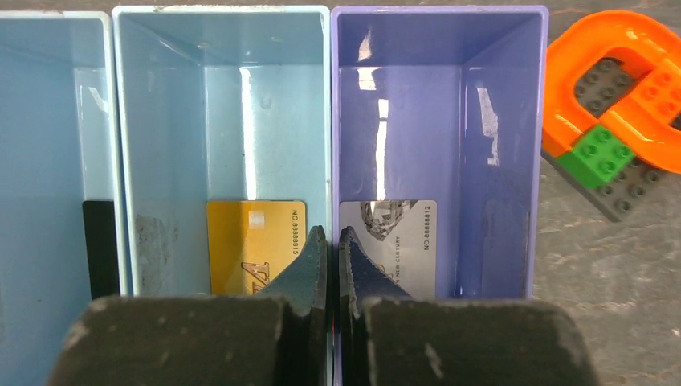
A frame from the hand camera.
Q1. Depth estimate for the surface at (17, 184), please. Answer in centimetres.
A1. Approximately 14.9 centimetres.

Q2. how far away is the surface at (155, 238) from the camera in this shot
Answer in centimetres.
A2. Looks like 13.8 centimetres.

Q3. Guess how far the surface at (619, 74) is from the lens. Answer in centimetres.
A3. 26.8 centimetres from the camera.

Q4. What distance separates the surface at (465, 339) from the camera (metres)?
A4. Close to 0.032 metres.

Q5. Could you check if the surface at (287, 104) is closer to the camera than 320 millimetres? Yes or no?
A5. yes

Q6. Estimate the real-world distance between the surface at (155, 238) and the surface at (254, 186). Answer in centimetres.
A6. ~5.7 centimetres

